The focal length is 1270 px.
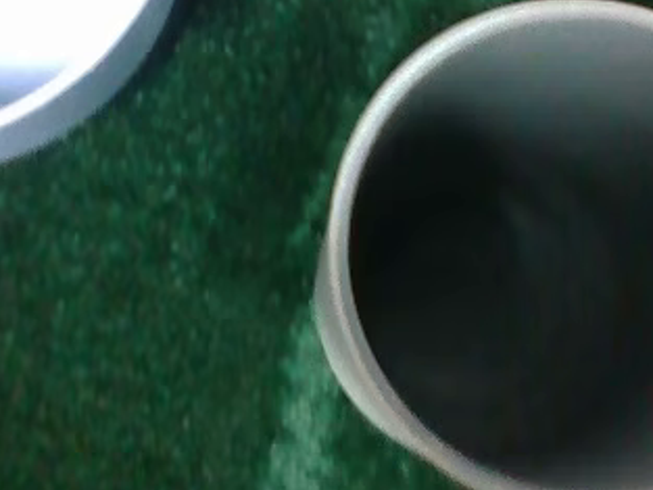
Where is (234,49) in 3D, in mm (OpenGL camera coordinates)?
(-20, 42, -270)

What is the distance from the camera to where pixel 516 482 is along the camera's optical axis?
170mm

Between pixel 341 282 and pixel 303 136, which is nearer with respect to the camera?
pixel 341 282

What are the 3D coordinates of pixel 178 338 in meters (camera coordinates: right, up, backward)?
(-0.031, -0.019, -0.264)

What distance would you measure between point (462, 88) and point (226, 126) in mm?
73

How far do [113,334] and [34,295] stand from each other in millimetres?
18

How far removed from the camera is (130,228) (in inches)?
10.43

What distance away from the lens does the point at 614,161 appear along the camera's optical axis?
0.233 meters

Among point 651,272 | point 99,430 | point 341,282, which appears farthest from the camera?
point 99,430

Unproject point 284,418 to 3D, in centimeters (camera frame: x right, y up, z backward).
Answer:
(-0.9, -3.5, -26.4)

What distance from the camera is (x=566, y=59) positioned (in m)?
0.195

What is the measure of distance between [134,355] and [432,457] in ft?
0.363

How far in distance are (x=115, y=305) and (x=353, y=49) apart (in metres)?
0.074

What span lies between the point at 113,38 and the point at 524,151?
86 millimetres

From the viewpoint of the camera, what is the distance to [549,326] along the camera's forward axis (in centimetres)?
26.4

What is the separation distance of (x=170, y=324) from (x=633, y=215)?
96mm

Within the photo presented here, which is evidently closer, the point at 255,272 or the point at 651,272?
the point at 651,272

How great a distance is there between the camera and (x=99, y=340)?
263 millimetres

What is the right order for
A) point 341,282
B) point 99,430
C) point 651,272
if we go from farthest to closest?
point 99,430 > point 651,272 > point 341,282

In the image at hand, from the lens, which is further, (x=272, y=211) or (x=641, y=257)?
(x=272, y=211)

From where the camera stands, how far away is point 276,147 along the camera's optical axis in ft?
0.881

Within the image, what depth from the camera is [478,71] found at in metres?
0.201

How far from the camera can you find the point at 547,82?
0.210 metres
